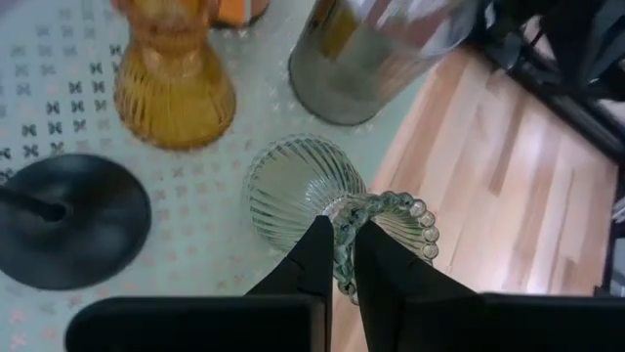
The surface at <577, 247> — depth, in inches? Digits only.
19.7
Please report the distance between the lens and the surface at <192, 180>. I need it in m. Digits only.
0.187
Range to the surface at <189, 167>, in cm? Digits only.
18.8
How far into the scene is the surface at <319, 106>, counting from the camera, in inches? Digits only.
8.2
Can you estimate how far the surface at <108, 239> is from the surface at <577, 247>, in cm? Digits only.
63.3
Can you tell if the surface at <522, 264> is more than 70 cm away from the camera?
No
